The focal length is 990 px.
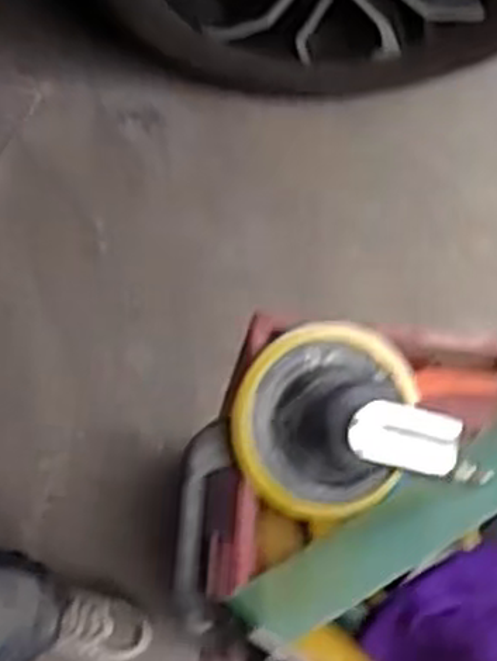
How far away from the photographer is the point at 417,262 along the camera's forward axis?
156.5 centimetres

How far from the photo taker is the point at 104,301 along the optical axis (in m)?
1.50

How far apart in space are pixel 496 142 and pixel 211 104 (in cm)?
43.9

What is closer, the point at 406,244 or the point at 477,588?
the point at 477,588

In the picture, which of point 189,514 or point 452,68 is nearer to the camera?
point 189,514

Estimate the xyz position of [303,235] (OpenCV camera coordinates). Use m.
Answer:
(0.085, -0.147, 1.568)

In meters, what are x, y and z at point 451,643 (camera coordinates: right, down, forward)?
(0.141, 0.218, 0.680)

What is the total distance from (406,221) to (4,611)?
920mm

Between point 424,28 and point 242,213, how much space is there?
36.9cm

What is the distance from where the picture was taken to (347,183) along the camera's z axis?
1.56m

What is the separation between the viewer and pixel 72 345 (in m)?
1.47

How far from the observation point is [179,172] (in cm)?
155.0

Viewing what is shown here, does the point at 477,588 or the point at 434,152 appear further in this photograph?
the point at 434,152

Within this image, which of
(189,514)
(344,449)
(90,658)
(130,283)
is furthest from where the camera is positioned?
(130,283)

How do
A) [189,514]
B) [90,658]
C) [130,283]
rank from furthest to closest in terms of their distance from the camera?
[130,283] > [90,658] > [189,514]

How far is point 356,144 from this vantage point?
156.4 cm

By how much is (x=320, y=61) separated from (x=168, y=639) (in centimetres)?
86.4

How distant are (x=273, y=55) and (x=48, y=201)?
1.294 feet

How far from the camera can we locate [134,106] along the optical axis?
155.5 cm

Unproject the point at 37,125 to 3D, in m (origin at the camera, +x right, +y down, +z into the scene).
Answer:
(-0.319, -0.307, 1.510)

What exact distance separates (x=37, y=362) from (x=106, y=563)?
314 mm

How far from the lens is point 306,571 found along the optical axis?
72.5 centimetres

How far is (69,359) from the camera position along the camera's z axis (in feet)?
4.82
